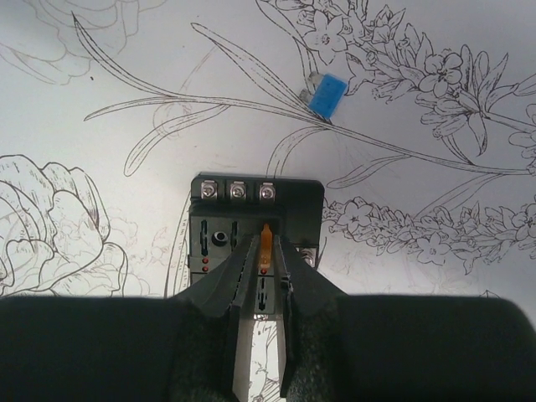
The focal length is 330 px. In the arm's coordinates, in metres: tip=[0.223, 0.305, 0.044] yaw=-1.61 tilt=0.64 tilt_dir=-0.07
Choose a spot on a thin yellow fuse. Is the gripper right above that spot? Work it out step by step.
Thin yellow fuse: at (266, 234)
Going straight down, the gripper lands at: (258, 236)
Error right in the image ≈ 0.004 m
Error up in the image ≈ 0.001 m
Image right, in the arm's axes = (cos(yaw), sin(yaw)) = (cos(-1.61), sin(-1.61)) = (-0.039, -0.999)
Image up, in the arm's axes = (-sin(yaw), cos(yaw)) = (0.999, -0.039)
Move = error right × image right + error up × image up = 0.004 × (-0.039, -0.999) + 0.001 × (0.999, -0.039) = (0.001, -0.004) m
Goal = tip + move = (0.223, 0.305) + (0.001, -0.004) = (0.224, 0.301) m
Distance to move = √(0.001² + (-0.004)²) = 0.004 m
Lined up (within 0.02 m)? 0.004 < 0.02, so yes
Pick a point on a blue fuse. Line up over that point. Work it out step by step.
Blue fuse: at (322, 102)
Going straight down, the gripper lands at: (258, 236)
Error right in the image ≈ 0.033 m
Error up in the image ≈ 0.063 m
Image right, in the arm's axes = (cos(yaw), sin(yaw)) = (cos(-1.61), sin(-1.61)) = (-0.039, -0.999)
Image up, in the arm's axes = (-sin(yaw), cos(yaw)) = (0.999, -0.039)
Move = error right × image right + error up × image up = 0.033 × (-0.039, -0.999) + 0.063 × (0.999, -0.039) = (0.062, -0.035) m
Goal = tip + move = (0.223, 0.305) + (0.062, -0.035) = (0.285, 0.270) m
Distance to move = √(0.062² + (-0.035)²) = 0.071 m
Lined up to begin with (within 0.02 m)? 0.071 ≥ 0.02, so no
